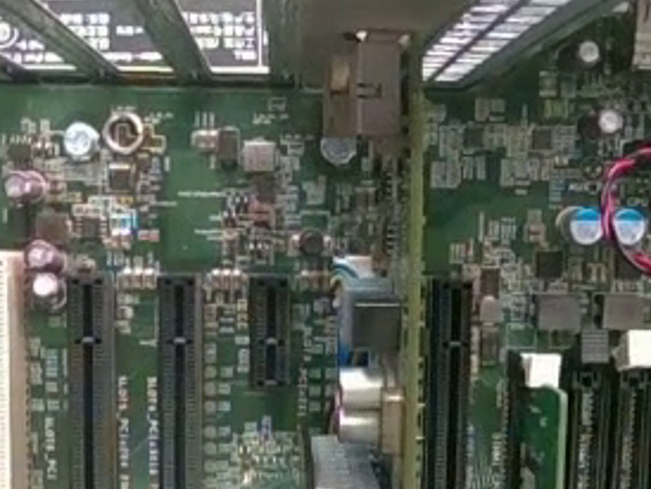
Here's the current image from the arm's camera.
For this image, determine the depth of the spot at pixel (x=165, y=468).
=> Roughly 21.6 centimeters.
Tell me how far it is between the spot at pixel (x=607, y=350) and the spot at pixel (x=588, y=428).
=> Roughly 2.4 centimeters.
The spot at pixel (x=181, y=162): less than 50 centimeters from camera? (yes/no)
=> Yes.
